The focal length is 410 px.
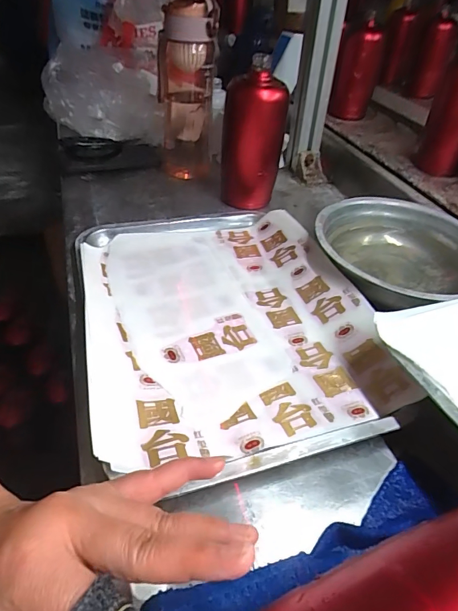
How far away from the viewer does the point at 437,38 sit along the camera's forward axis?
3.259ft

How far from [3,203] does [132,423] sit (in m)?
1.709

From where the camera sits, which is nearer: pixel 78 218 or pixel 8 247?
pixel 78 218

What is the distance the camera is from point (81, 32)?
996 millimetres

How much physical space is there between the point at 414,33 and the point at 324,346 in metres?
1.078

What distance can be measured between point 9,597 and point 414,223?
1.742 feet

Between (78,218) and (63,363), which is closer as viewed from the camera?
(78,218)

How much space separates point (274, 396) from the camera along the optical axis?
34.7 centimetres

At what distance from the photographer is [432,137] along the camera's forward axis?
2.270ft

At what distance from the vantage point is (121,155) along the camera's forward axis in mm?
705

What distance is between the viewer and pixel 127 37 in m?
0.840

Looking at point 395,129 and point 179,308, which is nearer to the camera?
point 179,308

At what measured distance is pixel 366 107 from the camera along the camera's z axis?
903 millimetres

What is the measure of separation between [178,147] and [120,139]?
0.124 metres

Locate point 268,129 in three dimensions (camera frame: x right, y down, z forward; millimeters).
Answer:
(53, -238, 555)

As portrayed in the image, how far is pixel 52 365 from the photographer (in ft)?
2.974

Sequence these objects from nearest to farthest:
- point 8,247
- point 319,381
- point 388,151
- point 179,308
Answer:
point 319,381 → point 179,308 → point 388,151 → point 8,247

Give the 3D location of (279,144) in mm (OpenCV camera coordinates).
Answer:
(70, -224, 572)

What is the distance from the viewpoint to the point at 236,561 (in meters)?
0.171

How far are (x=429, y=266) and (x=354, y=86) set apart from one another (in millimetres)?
525

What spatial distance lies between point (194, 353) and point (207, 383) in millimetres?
37

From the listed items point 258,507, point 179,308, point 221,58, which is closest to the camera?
point 258,507

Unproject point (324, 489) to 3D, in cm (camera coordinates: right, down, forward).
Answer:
(6.9, 13.4, 29.8)
